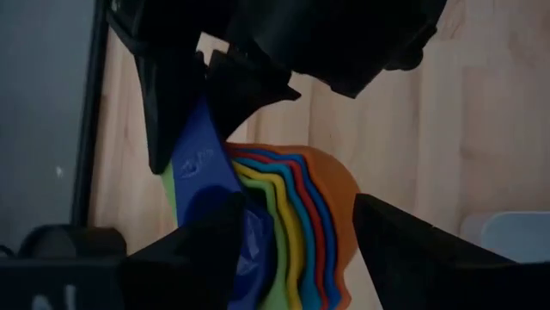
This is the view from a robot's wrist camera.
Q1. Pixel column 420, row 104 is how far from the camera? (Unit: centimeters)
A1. ~34.9 cm

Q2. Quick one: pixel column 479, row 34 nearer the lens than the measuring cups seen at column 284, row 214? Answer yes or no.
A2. no

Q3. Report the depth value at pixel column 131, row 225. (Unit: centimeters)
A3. ~45.4 cm

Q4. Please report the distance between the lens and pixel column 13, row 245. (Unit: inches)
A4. ~20.7 in

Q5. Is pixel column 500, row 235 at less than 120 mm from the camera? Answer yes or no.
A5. no

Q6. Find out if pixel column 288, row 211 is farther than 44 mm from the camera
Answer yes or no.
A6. yes

